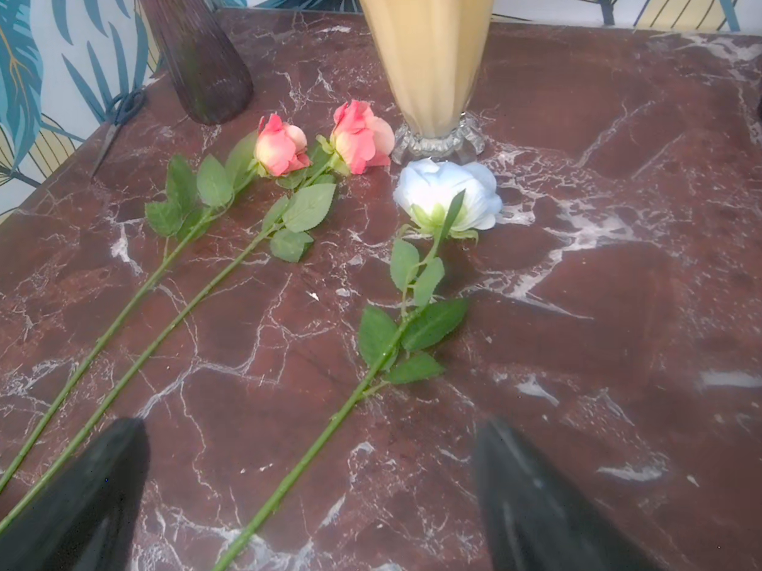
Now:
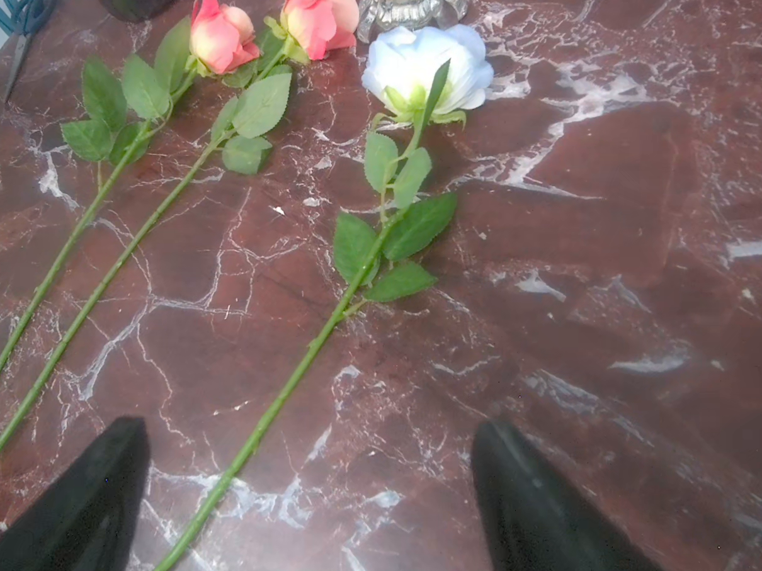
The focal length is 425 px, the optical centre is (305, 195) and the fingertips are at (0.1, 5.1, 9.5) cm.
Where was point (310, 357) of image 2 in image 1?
[331, 429]
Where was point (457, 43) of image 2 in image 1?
[472, 177]
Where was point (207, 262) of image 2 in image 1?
[248, 334]
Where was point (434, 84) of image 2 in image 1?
[451, 207]
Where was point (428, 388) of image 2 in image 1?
[434, 471]
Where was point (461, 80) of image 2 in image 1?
[475, 206]
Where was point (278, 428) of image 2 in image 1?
[297, 491]
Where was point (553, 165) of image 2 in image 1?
[552, 286]
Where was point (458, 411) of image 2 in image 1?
[460, 496]
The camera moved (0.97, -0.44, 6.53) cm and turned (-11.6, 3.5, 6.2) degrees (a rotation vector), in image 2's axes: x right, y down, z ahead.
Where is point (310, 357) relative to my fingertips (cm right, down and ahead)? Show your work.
Same point in image 1: (331, 429)
Lens distortion: small, but non-square pixels can throw off triangulation
Estimated depth ≈ 27.4 cm
Right of the camera ≈ 0.3 cm
Down from the camera ≈ 9.7 cm
Offset = (right, down, depth) − fingertips = (0.3, 9.7, 27.4) − (0.1, 5.1, 9.5) = (0.2, 4.6, 17.9) cm
Between the fingers? no
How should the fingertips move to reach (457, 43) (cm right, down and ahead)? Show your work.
Same point in image 1: (472, 177)
Lens distortion: small, but non-square pixels can throw off triangulation
Estimated depth ≈ 27.8 cm
Right of the camera ≈ 9.9 cm
Down from the camera ≈ -9.3 cm
Offset = (right, down, depth) − fingertips = (9.9, -9.3, 27.8) − (0.1, 5.1, 9.5) = (9.8, -14.4, 18.3) cm
Between the fingers? no
